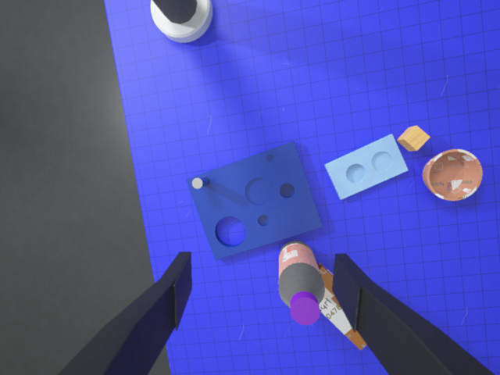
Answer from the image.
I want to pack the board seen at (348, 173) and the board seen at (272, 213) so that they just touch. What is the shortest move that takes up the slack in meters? 0.033
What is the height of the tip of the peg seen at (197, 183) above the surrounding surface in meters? 0.040
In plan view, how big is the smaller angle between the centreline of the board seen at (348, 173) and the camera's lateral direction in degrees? 25
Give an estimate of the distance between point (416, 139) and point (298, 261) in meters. 0.234
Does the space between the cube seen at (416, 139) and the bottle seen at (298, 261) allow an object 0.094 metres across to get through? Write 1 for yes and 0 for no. 1
